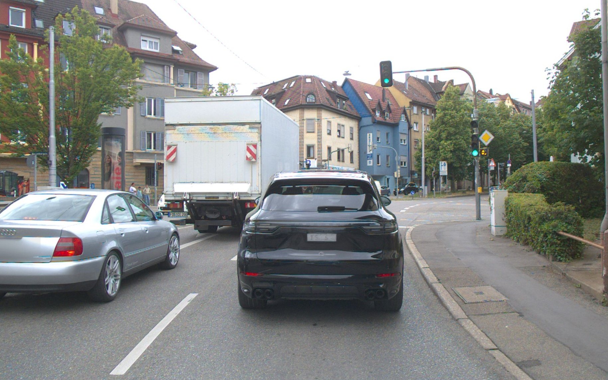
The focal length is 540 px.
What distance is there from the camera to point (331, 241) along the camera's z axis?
5.73 meters

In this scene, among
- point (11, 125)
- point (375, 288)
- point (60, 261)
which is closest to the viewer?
point (375, 288)

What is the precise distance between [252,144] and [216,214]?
1958mm

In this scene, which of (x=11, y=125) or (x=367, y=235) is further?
(x=11, y=125)

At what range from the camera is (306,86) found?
236ft

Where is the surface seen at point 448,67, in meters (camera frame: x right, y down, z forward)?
(5.61, -4.52, 20.72)

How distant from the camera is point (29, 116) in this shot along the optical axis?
29.3m

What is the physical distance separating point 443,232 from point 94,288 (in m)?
10.1

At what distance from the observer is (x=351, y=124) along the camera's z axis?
77091mm

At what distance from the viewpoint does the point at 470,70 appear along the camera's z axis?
20.0 meters

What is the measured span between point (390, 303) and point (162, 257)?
13.8ft

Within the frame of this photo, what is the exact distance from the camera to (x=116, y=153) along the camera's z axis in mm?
33867

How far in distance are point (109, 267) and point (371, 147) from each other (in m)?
57.9

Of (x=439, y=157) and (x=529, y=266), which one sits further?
(x=439, y=157)

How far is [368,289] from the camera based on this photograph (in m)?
5.62

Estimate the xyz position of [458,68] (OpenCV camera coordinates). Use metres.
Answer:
(5.94, -4.42, 20.42)

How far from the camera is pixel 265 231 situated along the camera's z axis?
5969 millimetres

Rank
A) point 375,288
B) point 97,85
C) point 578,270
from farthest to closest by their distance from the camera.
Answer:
point 97,85, point 578,270, point 375,288

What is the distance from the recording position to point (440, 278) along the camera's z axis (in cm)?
817

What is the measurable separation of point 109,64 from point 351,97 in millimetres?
53568

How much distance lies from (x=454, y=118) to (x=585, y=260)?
59.5 m

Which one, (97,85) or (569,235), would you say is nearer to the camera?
(569,235)

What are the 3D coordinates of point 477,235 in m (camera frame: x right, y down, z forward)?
(4.32, 1.07, 13.31)
